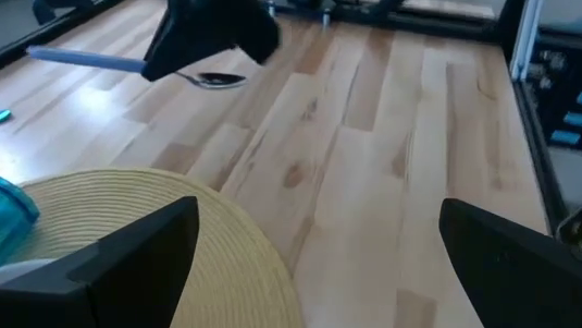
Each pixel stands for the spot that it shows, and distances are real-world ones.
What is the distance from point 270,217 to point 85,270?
0.940 feet

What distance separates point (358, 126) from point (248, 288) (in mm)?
246

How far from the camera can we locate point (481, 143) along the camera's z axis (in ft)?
1.404

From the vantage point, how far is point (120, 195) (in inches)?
14.25

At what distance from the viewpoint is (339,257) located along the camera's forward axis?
0.317 m

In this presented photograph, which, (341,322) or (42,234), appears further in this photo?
(42,234)

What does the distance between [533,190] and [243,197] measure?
0.312 meters

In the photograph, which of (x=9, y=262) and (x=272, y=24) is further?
(x=9, y=262)

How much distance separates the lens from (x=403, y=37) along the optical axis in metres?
0.630

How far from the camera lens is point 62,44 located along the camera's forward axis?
595 millimetres

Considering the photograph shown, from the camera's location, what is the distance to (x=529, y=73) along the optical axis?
623mm

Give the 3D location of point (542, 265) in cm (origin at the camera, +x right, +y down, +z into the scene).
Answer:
(5.0, 2.0, 6.9)

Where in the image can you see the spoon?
(86, 60)

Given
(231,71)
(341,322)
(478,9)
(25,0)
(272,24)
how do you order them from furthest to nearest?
(25,0) → (478,9) → (231,71) → (341,322) → (272,24)

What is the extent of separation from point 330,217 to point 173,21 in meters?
0.221

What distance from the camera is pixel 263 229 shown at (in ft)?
1.103

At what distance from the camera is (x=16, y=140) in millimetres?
420

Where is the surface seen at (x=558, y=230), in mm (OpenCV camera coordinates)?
(248, 62, 323)
